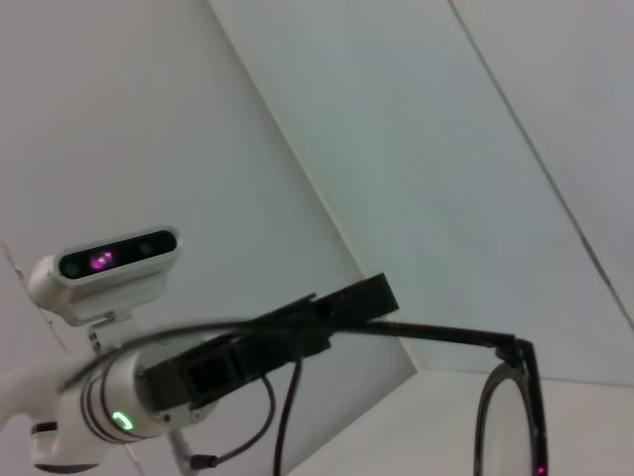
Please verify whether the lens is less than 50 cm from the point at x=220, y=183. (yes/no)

No.

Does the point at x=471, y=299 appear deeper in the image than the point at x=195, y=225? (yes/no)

No.

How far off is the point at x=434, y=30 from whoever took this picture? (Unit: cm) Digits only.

51.7

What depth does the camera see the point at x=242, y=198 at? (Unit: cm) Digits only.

80.2

